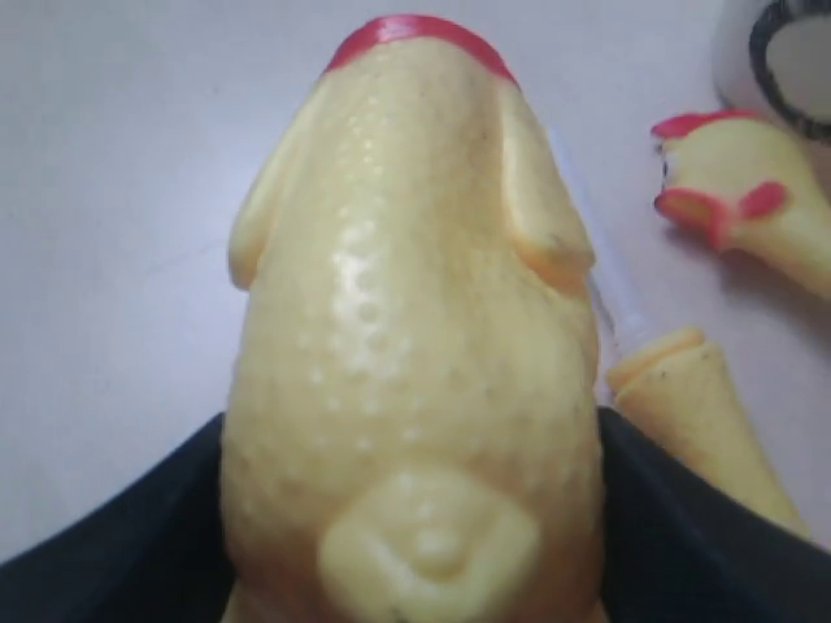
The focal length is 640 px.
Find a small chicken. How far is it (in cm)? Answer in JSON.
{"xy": [740, 181], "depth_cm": 24.7}
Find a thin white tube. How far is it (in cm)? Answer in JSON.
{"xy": [636, 330], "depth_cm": 25.3}
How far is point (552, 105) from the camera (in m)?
0.309
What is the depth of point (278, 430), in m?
0.082
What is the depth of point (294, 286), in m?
0.090
